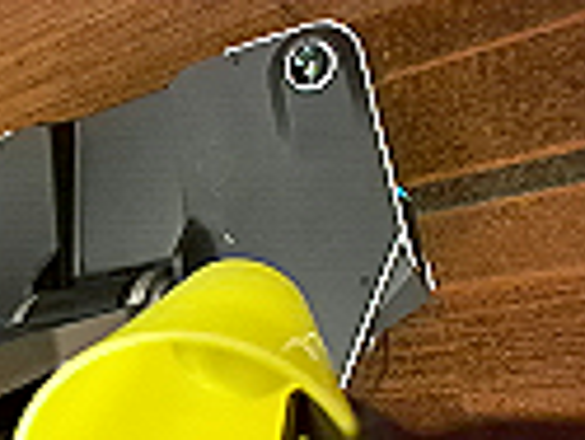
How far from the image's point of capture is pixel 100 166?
0.548 meters

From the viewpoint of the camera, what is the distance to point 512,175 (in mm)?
655

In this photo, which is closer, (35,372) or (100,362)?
(100,362)

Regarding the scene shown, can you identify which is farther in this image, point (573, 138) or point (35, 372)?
point (573, 138)

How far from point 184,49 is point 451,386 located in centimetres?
74.7

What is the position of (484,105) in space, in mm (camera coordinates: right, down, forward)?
(288, -174, 665)

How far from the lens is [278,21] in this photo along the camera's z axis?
74.7 centimetres

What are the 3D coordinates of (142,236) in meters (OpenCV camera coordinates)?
(-0.189, 0.021, 0.521)

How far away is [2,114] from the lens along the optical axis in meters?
0.905

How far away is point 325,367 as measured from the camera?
0.112m

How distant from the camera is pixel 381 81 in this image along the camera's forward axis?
70.2 cm

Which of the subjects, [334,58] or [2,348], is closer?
[2,348]

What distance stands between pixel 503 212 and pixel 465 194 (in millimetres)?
58

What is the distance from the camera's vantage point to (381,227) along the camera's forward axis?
0.421 m

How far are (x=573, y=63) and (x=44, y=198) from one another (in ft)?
2.495

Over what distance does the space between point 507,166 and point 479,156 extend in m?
0.041

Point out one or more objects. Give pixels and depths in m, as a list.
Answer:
- smooth yellow bowl (198, 362): 0.152 m

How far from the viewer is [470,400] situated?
671mm
